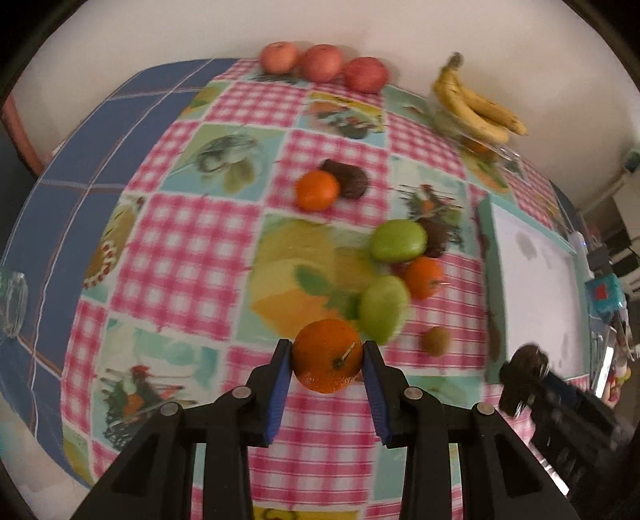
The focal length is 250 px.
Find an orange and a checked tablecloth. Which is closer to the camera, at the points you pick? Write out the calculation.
Orange: pixel (327, 355), depth ~ 10.3 cm
Checked tablecloth: pixel (180, 256), depth ~ 18.4 cm
Comparison: 10.3 < 18.4
Closer to the camera: orange
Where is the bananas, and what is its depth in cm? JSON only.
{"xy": [475, 106], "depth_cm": 27.4}
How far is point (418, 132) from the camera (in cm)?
30.4
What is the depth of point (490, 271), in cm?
22.9
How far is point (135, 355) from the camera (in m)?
0.149
